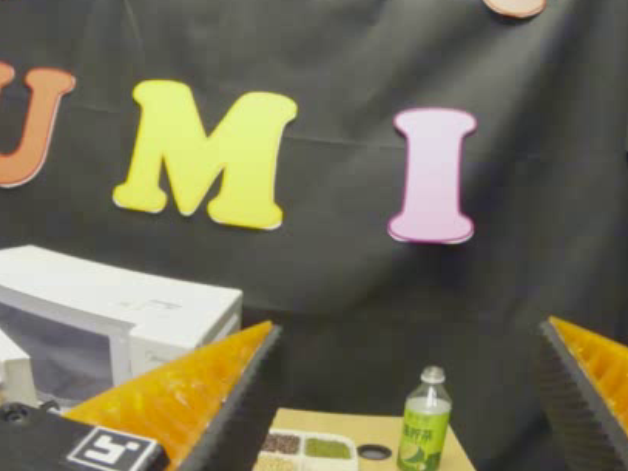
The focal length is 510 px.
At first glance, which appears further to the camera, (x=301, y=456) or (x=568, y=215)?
(x=568, y=215)

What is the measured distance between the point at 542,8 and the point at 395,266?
0.701 meters

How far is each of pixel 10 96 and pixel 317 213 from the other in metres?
0.747

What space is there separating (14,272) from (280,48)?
2.310 feet

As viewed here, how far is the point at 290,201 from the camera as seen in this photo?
0.951 meters

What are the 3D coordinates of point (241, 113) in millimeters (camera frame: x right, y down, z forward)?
(-151, -271, 951)

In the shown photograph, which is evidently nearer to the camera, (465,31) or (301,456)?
(301,456)

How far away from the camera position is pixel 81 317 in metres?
0.573

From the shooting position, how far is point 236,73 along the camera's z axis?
948 mm

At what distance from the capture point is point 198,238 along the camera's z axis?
3.183 ft

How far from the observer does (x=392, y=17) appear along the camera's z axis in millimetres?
910

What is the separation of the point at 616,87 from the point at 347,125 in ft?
1.896

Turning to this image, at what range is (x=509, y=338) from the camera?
915 millimetres

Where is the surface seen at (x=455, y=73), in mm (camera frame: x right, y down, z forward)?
(284, -367, 906)

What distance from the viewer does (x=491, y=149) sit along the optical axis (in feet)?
2.896

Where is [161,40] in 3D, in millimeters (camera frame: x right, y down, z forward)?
(-347, -451, 947)

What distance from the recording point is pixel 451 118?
898 millimetres

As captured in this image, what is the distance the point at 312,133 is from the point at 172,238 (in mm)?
374

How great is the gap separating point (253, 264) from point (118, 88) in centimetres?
50.7

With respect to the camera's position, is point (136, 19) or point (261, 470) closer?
point (261, 470)

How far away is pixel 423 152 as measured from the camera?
0.908m
